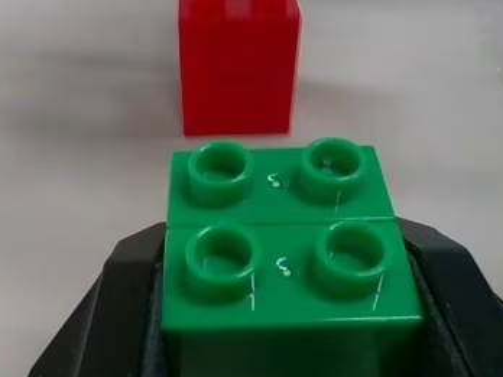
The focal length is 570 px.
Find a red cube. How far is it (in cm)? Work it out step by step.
Pixel: (240, 44)
Edges: (179, 46), (298, 46)
Size in pixels = 298 − 179 = 119 px
True size ≈ 3.0 cm
Depth = focal length × true size / size in pixels = 570 × 3.0 / 119 = 14.4 cm
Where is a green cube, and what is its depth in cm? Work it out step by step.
Pixel: (284, 280)
Edges: (160, 296), (416, 289)
Size in pixels = √((416 − 160)² + (296 − 289)²) = 256 px
True size ≈ 3.3 cm
Depth = focal length × true size / size in pixels = 570 × 3.3 / 256 = 7.3 cm
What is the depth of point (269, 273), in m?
0.075
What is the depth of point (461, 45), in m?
0.206
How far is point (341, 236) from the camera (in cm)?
7.6
